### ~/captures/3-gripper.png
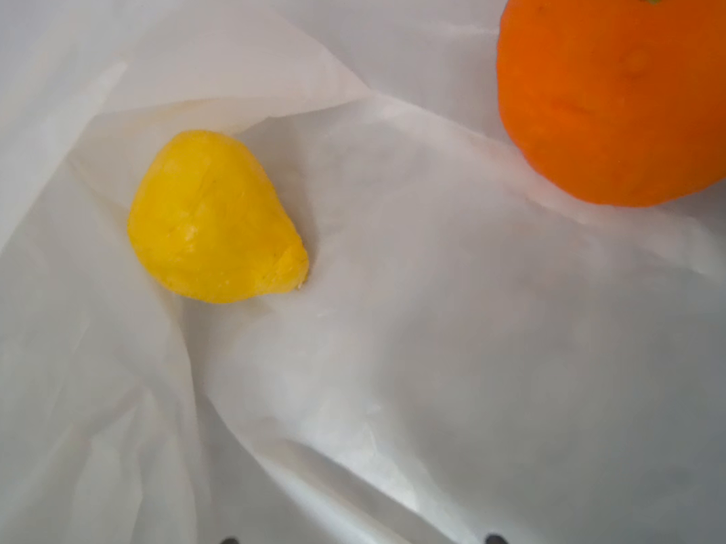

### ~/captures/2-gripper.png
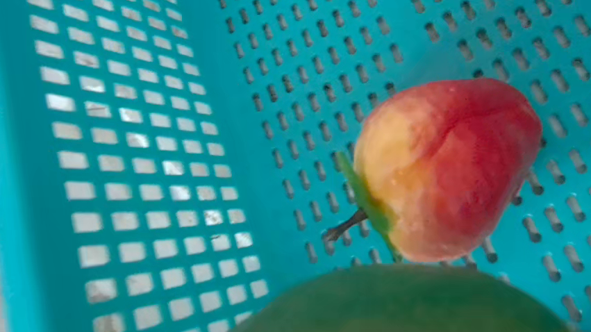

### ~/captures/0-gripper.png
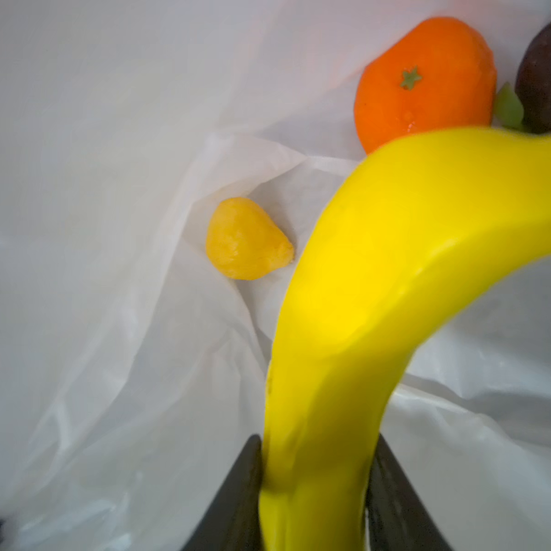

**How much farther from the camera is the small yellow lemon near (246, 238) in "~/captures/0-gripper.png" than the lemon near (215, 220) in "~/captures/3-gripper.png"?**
6.1 cm

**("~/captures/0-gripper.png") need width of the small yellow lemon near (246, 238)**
4.8 cm

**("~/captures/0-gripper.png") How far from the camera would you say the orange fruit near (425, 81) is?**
14.5 cm

